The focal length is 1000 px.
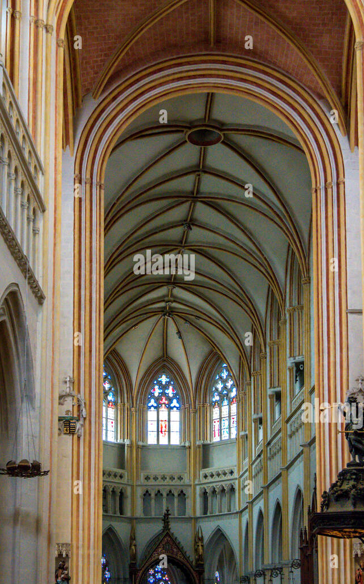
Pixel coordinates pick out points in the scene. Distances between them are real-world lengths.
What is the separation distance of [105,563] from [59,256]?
2578 centimetres

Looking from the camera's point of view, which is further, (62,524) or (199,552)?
(199,552)

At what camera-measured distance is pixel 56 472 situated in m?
17.8

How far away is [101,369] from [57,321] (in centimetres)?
652

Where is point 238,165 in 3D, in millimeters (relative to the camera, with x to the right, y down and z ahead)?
(1584, -3546, 28237)

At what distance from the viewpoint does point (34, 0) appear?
55.2 feet

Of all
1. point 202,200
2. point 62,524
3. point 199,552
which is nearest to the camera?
point 62,524

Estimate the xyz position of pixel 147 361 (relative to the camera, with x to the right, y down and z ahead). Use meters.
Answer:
(-1.50, 3.00, 43.42)

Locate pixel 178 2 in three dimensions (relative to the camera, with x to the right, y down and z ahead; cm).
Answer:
(-8, -642, 2230)

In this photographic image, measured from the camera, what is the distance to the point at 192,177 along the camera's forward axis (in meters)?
29.4

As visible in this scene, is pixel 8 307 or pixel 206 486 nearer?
pixel 8 307

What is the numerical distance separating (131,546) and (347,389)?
20.4 m

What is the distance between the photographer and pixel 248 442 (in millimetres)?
38615

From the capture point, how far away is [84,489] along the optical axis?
2195 cm

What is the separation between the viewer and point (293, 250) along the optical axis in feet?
98.1

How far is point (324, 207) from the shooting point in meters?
23.3

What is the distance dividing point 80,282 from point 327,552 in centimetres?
807

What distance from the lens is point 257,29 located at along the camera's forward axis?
76.7ft

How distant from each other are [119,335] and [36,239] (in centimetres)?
2560

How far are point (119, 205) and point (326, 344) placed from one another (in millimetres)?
8380

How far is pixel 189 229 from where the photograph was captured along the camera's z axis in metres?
32.8

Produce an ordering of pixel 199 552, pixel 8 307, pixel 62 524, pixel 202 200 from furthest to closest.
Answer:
pixel 199 552
pixel 202 200
pixel 62 524
pixel 8 307

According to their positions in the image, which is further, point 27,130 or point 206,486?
point 206,486
